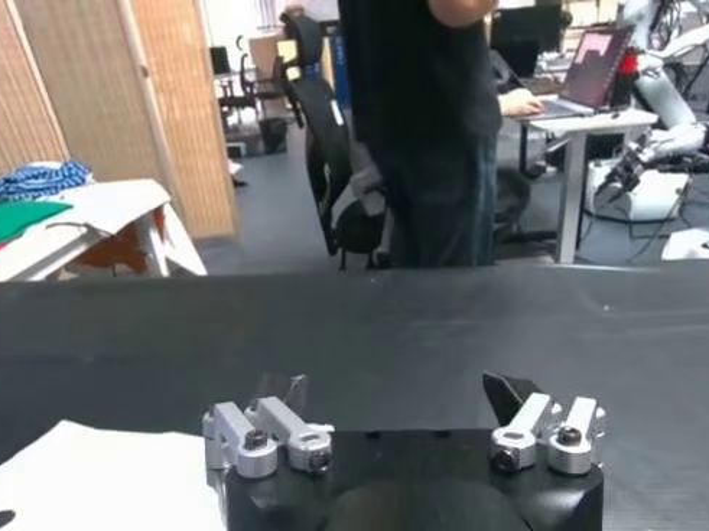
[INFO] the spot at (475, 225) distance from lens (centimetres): 103
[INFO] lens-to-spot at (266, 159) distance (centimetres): 484
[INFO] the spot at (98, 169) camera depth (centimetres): 231
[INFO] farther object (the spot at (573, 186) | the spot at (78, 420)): spot at (573, 186)
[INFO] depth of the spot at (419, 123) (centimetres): 94
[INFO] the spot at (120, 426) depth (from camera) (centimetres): 44
